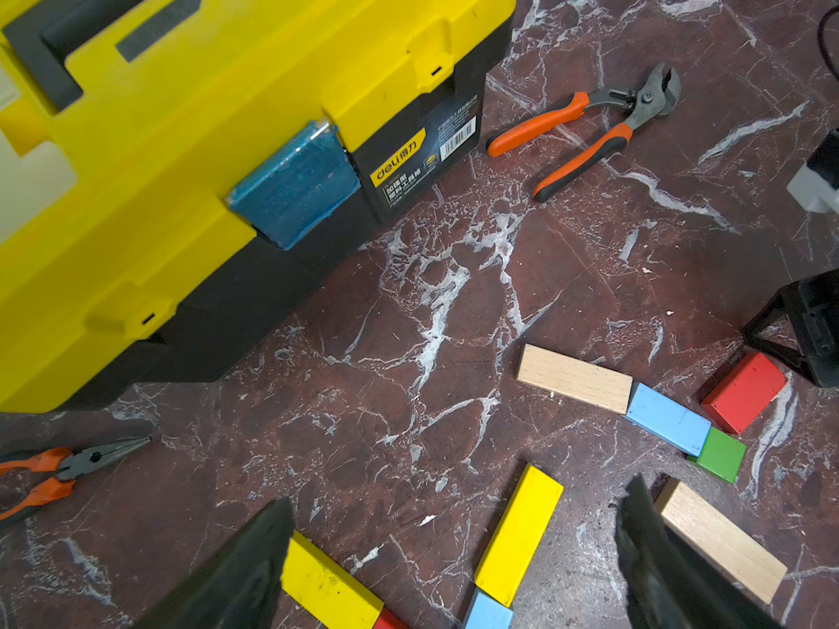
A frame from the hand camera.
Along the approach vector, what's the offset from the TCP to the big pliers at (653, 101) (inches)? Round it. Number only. 13
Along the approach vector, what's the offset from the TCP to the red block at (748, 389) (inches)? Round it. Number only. 6
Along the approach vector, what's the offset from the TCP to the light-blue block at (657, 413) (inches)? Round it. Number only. 6
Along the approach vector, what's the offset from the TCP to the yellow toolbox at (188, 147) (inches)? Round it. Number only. 4
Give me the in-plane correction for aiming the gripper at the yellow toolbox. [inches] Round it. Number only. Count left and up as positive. 5, 3
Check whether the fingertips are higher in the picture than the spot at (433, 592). yes
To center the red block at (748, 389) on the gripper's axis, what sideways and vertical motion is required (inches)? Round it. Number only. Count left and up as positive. -9, -4
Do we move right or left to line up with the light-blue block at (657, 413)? right
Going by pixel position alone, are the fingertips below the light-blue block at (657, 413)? yes
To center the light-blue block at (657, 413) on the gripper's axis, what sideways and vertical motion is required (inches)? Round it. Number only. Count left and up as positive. -6, -4
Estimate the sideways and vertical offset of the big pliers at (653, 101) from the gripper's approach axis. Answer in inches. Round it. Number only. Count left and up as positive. -8, 4
